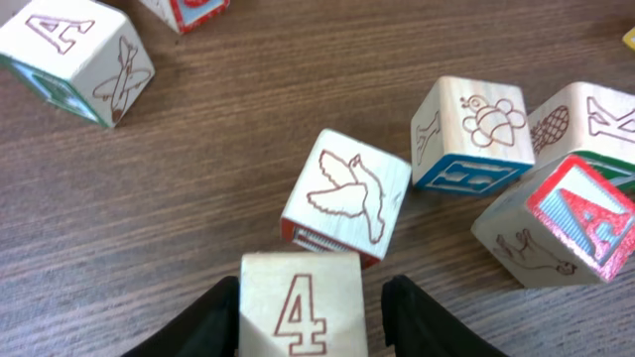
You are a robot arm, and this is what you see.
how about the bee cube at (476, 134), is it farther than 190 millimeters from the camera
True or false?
false

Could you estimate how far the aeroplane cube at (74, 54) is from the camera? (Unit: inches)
approximately 3.9 inches

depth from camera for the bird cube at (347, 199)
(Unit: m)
approximately 0.090 meters

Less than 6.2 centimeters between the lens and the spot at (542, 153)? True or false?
false

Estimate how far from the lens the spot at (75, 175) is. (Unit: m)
approximately 0.115 meters

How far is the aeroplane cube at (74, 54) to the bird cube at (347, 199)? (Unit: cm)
approximately 9.6 centimeters

